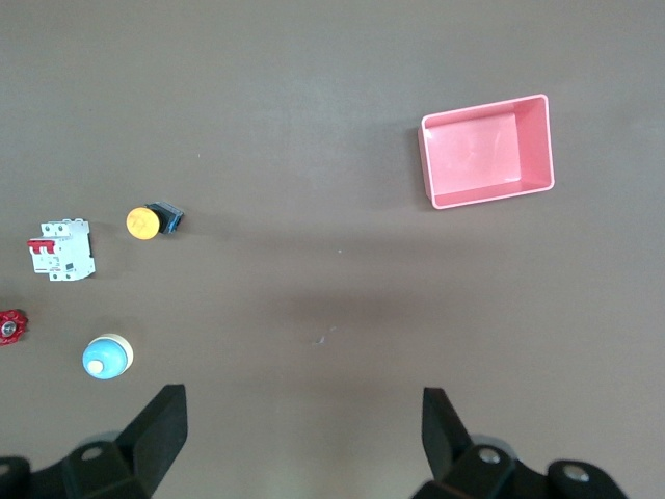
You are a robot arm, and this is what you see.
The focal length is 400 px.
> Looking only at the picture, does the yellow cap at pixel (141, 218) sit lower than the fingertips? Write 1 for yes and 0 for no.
0.
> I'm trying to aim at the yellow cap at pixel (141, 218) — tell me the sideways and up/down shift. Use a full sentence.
The end effector points straight at the yellow cap at pixel (141, 218) after shifting 21.8 cm to the left and 6.1 cm up.
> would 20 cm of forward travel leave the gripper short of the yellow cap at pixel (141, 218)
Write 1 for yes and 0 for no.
1
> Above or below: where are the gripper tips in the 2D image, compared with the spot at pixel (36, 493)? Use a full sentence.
The gripper tips appear above the spot at pixel (36, 493) in the 2D image.
